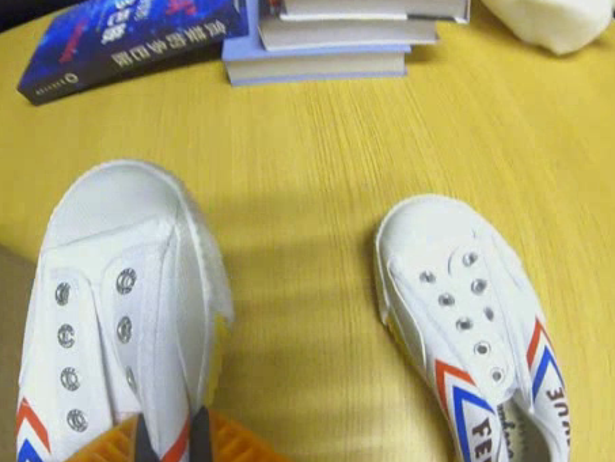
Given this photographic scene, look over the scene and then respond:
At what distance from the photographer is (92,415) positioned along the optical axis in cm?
12.2

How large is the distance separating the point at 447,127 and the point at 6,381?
0.402 meters

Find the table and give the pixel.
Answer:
[561, 184]

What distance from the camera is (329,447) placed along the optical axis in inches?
9.72

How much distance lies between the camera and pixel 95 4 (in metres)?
0.459

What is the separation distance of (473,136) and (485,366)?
0.705ft

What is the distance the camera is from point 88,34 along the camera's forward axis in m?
0.408

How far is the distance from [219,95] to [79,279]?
1.000 ft

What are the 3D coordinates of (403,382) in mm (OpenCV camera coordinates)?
(66, 106, 262)

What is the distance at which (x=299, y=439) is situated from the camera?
0.822 ft

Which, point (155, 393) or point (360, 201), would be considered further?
point (360, 201)

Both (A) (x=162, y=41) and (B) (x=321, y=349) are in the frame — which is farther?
(A) (x=162, y=41)

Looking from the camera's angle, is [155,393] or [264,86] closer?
[155,393]

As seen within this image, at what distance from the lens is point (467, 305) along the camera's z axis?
24.0 cm

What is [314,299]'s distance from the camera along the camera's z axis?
29.4 centimetres

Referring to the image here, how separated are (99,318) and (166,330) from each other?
0.088 feet

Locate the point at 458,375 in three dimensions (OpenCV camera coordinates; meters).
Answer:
(0.085, 0.084, 0.218)

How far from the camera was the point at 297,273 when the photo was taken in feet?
1.000
